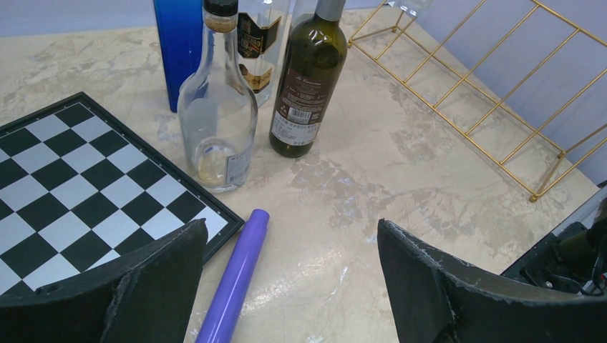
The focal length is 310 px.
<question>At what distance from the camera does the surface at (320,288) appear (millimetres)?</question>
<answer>Roughly 390 mm.</answer>
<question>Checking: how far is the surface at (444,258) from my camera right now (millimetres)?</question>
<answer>About 96 mm.</answer>
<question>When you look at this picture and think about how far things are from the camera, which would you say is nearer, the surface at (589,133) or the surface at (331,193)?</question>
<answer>The nearer one is the surface at (331,193).</answer>
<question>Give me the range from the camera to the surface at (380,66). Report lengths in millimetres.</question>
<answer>I'd estimate 700 mm.</answer>
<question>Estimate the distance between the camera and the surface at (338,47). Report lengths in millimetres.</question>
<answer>The surface at (338,47) sits about 351 mm away.</answer>
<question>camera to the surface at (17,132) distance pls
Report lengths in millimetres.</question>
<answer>387 mm.</answer>
